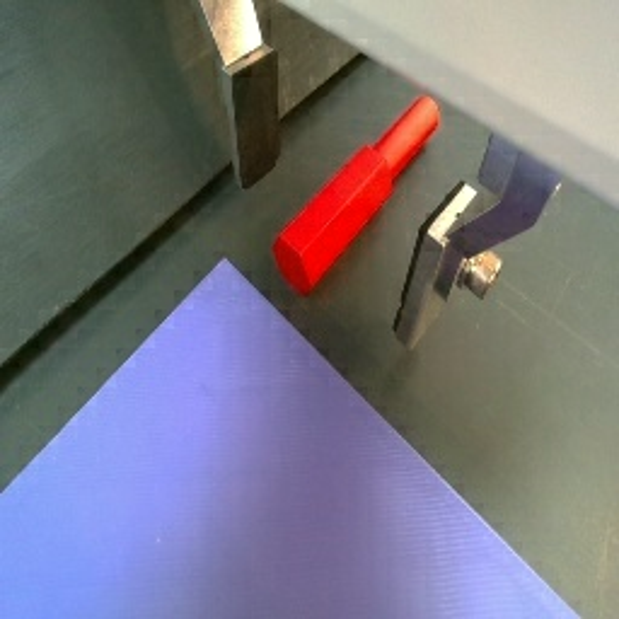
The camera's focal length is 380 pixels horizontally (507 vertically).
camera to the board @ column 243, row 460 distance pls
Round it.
7cm.
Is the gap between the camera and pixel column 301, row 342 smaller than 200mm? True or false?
True.
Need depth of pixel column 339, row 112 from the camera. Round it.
21cm.
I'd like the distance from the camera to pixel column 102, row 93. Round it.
15cm.
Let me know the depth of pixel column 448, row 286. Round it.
12cm.
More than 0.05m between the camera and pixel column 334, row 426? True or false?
True.
